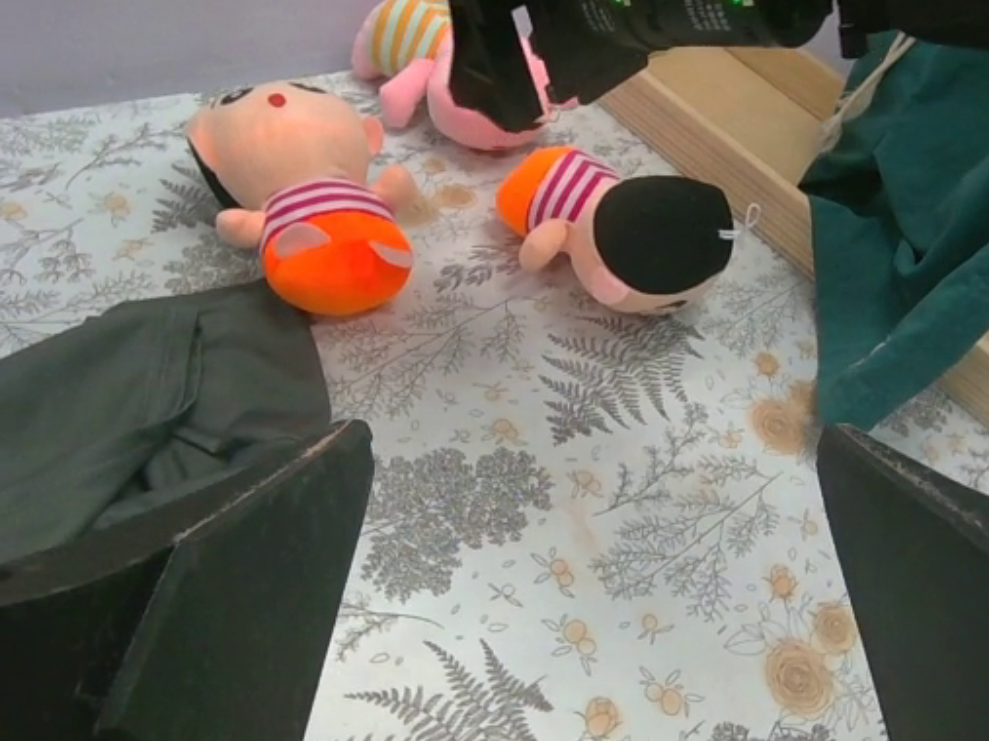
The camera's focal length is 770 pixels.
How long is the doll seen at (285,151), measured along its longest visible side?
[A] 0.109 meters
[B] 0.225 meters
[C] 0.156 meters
C
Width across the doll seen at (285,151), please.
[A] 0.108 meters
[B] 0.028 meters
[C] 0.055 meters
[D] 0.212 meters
A
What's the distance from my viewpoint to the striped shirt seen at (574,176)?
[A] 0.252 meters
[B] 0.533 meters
B
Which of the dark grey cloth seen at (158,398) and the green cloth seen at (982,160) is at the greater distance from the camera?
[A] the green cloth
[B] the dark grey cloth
A
